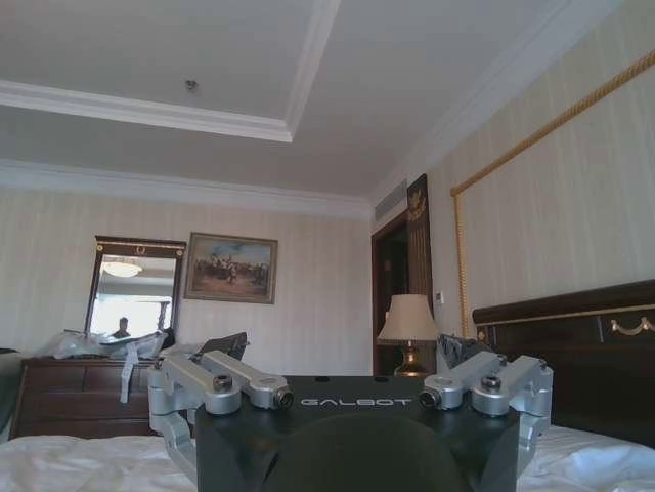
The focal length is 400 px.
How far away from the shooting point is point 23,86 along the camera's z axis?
8.656ft

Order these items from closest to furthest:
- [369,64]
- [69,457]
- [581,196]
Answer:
[69,457] < [581,196] < [369,64]

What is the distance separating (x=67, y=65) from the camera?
8.021ft

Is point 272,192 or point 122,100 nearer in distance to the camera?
point 122,100

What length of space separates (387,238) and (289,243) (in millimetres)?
957

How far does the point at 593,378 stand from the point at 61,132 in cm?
361.8

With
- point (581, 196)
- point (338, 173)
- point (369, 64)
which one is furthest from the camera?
point (338, 173)

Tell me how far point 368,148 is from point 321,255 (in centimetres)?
124.0

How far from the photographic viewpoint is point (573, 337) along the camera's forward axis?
1589 mm

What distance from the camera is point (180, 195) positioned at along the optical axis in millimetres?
3793

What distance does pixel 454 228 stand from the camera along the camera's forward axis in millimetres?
2617

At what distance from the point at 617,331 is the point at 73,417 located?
3.209 meters

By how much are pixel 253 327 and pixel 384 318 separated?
4.079ft

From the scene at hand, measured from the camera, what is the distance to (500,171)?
2203 mm

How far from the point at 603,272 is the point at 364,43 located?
1.577 metres

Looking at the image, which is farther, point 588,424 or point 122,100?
point 122,100

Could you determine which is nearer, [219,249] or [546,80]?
[546,80]

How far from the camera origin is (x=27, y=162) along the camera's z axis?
3.449m

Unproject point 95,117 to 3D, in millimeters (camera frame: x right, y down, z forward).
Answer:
(-1603, -924, 2789)

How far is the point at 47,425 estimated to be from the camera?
2.697 meters

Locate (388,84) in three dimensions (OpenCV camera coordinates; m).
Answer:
(0.396, -1.004, 2.441)

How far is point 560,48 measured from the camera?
1.842 m

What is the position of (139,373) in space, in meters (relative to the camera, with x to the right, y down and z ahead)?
(-1.351, 0.917, 2.920)
